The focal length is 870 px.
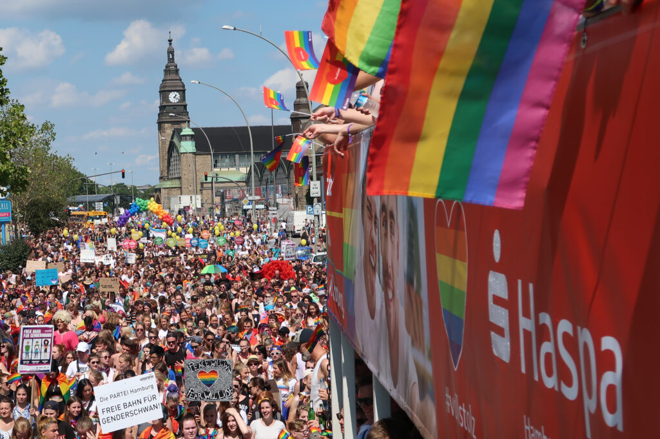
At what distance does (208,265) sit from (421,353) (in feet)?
82.2

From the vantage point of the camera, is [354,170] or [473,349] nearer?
[473,349]

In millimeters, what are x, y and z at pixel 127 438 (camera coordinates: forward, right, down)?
(8781, -2050, 2207)

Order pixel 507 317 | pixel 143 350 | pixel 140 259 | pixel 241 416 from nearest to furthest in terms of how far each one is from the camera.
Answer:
pixel 507 317, pixel 241 416, pixel 143 350, pixel 140 259

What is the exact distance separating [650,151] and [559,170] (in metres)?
0.41

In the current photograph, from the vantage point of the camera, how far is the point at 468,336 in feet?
9.05

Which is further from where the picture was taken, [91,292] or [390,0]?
[91,292]

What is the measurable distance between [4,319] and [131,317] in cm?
314

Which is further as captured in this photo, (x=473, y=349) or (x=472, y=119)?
(x=473, y=349)

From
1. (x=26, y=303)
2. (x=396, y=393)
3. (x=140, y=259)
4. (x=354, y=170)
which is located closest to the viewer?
(x=396, y=393)

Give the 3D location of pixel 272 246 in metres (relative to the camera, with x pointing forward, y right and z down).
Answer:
(39.47, -2.59, 1.22)

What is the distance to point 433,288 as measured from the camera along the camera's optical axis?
3207 mm

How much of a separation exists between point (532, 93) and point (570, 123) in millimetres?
216

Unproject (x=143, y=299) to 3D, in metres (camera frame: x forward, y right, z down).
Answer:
(19.06, -4.10, 1.76)

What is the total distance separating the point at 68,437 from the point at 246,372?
256cm

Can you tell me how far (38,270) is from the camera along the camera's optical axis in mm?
24328

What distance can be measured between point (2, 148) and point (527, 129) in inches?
1066

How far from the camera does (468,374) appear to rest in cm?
280

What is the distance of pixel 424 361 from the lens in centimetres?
348

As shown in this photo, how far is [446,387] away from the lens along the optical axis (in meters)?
3.13

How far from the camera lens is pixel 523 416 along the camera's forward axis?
2.29 m

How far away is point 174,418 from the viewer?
9.88 m

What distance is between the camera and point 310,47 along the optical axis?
10.5 metres
